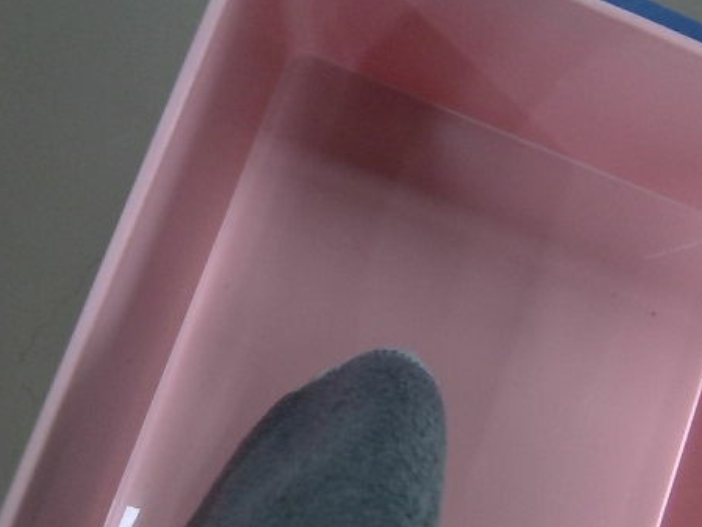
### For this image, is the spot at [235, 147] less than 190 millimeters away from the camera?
no

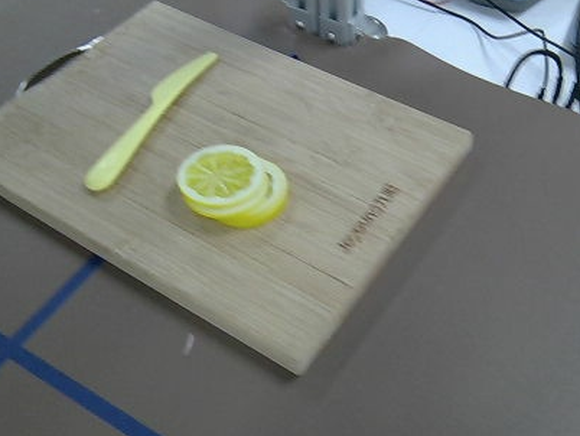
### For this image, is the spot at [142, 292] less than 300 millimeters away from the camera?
no

